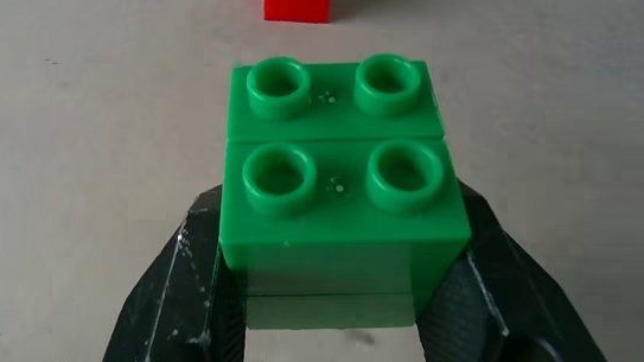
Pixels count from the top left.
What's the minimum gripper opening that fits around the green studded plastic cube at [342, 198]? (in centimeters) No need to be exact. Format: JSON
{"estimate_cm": 3}
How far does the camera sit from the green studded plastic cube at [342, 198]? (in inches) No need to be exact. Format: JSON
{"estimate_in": 3}
